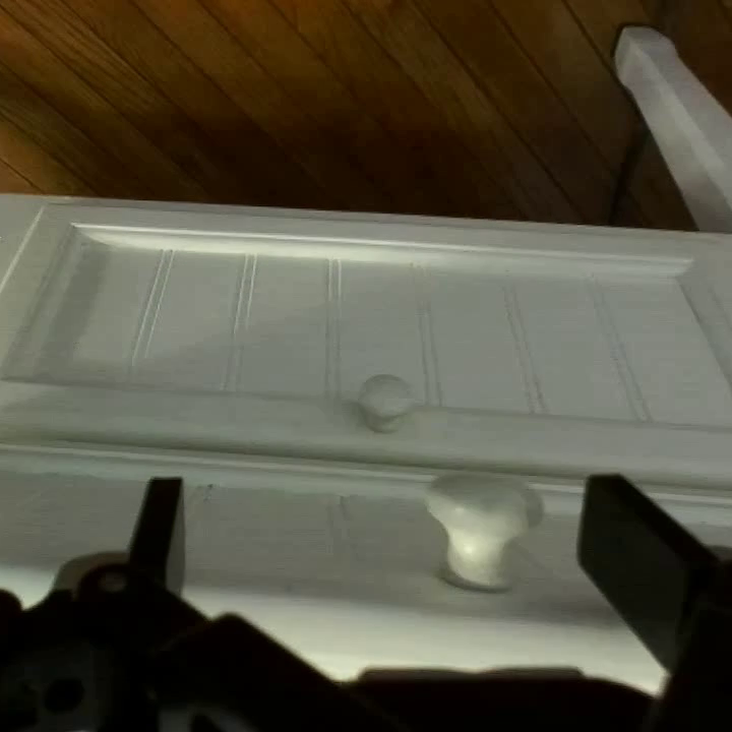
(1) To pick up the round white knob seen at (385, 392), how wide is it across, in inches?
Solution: 1.0 in.
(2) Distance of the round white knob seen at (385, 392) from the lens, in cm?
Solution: 35.4 cm.
